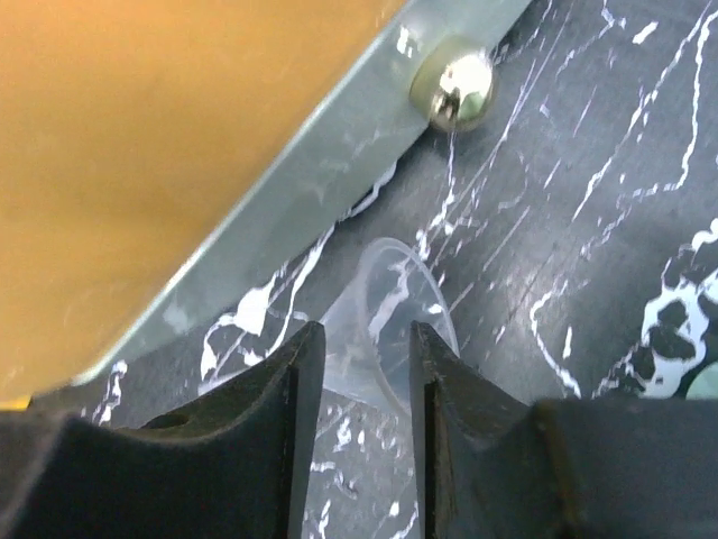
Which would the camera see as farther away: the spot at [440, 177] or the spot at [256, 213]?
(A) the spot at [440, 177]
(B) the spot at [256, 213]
(A) the spot at [440, 177]
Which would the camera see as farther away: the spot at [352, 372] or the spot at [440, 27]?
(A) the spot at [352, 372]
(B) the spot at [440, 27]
(A) the spot at [352, 372]
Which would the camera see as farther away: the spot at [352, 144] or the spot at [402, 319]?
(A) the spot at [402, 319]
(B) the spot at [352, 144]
(A) the spot at [402, 319]
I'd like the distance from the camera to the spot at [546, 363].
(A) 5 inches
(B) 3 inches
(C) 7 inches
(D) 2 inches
(C) 7 inches
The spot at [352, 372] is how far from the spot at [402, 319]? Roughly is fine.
1 inch
